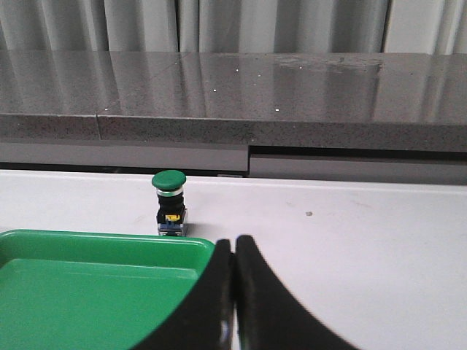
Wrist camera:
Input: Trimming one side off the image so that the green tray located at x=78, y=291 stays in, which side goes, the left or right?
Output: Right.
Input: Relative to the green button located at x=168, y=180, is a rightward gripper move in the camera view a move away from or toward it?
Output: Away from.
